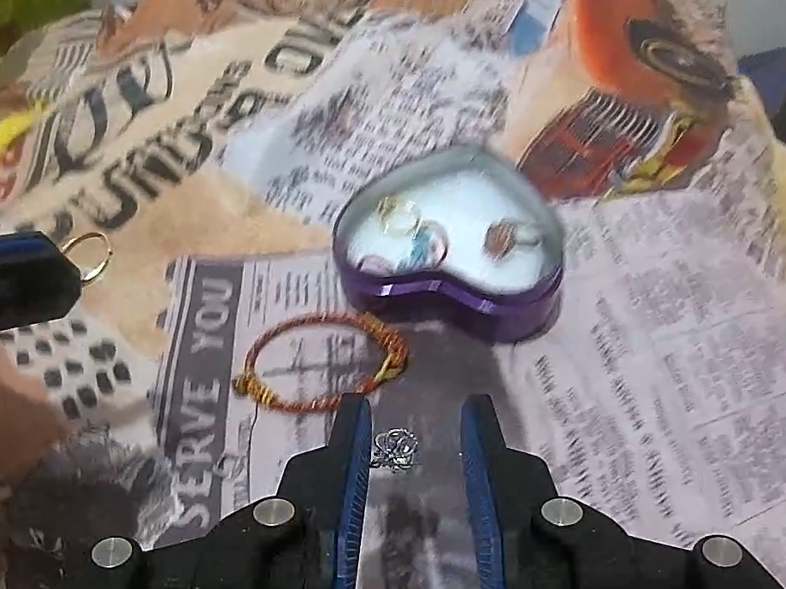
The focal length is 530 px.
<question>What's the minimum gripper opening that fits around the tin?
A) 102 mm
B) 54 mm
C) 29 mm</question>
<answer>A</answer>
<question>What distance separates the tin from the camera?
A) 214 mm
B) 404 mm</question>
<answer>A</answer>
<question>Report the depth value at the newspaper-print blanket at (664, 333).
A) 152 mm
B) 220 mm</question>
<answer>B</answer>
